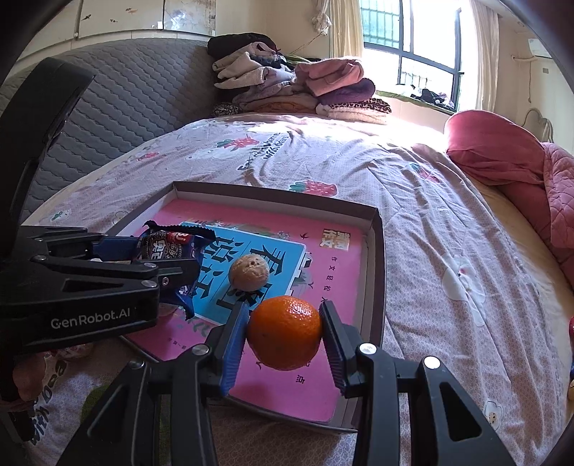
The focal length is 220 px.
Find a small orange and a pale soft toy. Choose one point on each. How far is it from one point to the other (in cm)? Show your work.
Small orange: at (283, 327), depth ~ 9.8 cm
Pale soft toy: at (250, 271), depth ~ 17.1 cm
Difference in the image plane ~ 3.3 cm
Depth difference = 17.1 - 9.8 = 7.3 cm
Total distance = sqrt(difference in the image plane**2 + depth difference**2) = sqrt(3.3**2 + 7.3**2) = 8.0 cm
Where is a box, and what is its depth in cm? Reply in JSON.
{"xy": [341, 266], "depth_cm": 20.6}
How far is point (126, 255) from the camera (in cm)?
14.1
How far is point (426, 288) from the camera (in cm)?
18.4
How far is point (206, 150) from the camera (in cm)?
48.2
